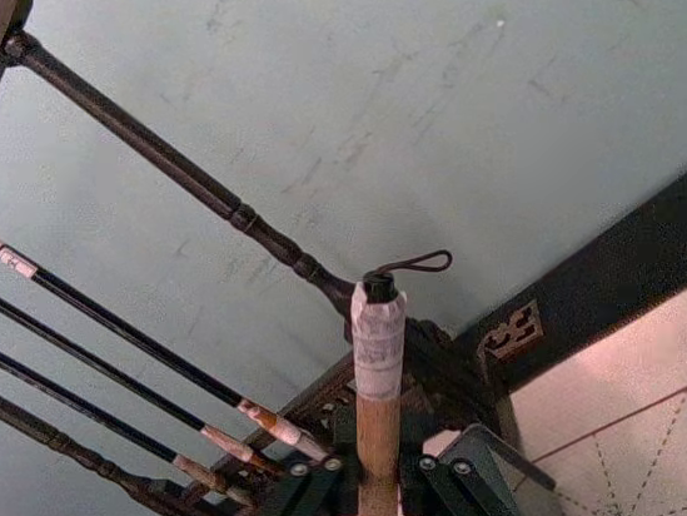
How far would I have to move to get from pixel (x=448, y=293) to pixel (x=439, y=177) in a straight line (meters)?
approx. 0.102 m
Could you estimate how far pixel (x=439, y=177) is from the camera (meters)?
approx. 0.344 m
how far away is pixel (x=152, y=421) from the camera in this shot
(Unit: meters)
approx. 0.548 m
